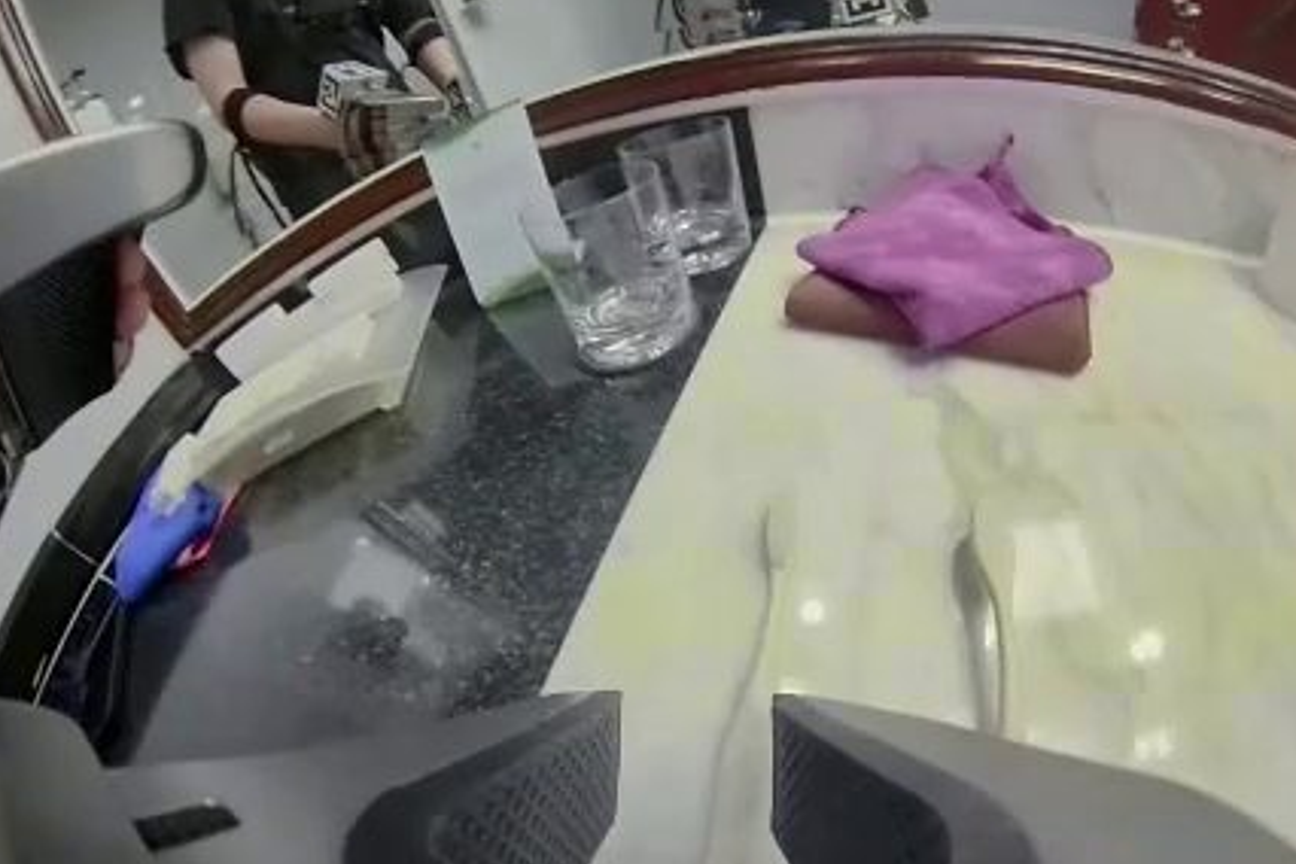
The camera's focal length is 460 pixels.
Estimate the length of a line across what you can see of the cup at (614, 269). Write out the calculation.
Real size ≈ 7.2 cm
Opposite edges: (553, 296), (676, 242)
Size in the image = √((676 − 553)² + (296 − 242)²) = 134 px
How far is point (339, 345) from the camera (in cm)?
28.4
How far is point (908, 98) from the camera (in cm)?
24.1
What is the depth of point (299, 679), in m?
0.168
